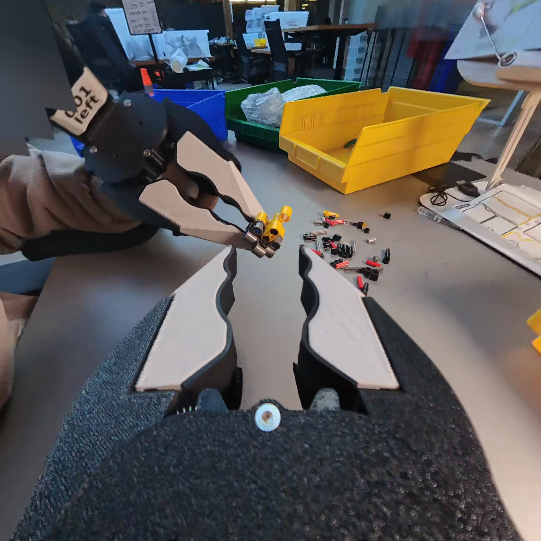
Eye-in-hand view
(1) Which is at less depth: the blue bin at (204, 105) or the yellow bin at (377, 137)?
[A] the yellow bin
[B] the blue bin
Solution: A
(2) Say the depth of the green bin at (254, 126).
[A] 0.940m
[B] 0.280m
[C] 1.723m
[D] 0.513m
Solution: D
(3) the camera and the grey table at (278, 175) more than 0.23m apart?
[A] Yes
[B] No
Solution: A
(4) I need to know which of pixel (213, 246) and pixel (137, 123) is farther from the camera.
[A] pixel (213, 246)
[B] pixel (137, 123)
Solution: A
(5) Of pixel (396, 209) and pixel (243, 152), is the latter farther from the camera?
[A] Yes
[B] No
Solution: A
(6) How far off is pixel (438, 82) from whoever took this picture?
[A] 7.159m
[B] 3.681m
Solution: B
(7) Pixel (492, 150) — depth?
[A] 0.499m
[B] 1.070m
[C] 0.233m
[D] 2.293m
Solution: D
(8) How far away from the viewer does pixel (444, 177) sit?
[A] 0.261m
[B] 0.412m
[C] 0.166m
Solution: B
